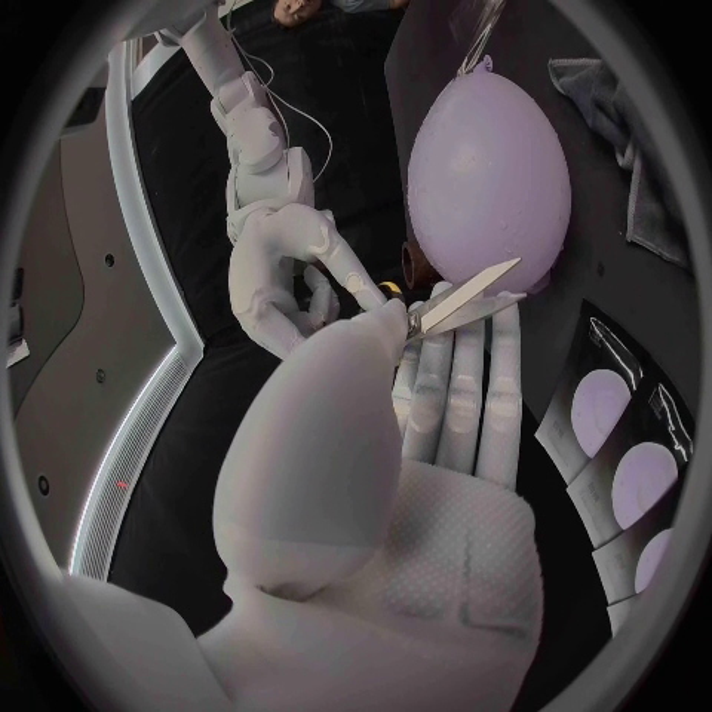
(1) dist the surface at <383, 255> to the surface at <215, 229>? [cm]
Solution: Roughly 116.8 centimeters in a straight line.
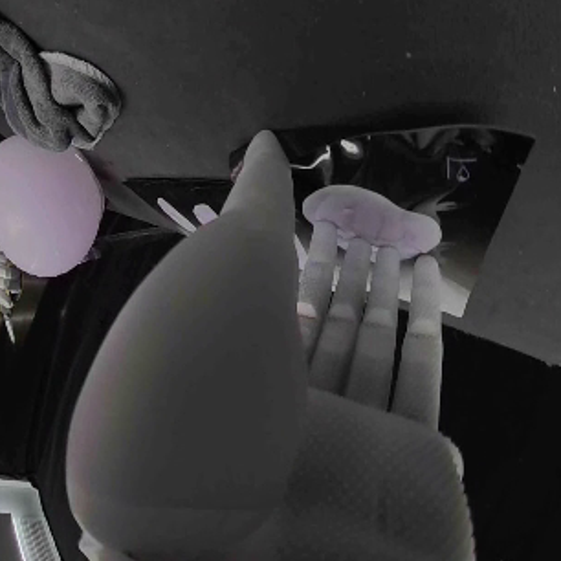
(2) dist the surface at <211, 37> to the surface at <349, 32>? [cm]
Solution: Roughly 5.3 centimeters in a straight line.
